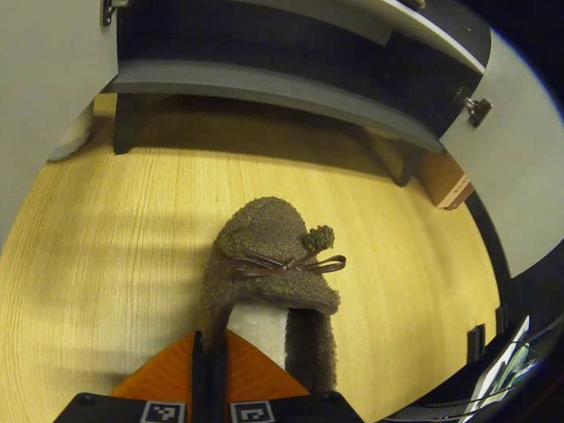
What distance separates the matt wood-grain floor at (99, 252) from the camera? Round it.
19 centimeters

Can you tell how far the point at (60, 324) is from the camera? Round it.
13 centimeters

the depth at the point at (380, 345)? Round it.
25 centimeters

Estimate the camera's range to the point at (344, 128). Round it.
50 centimeters

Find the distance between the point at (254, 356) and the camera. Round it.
10 centimeters

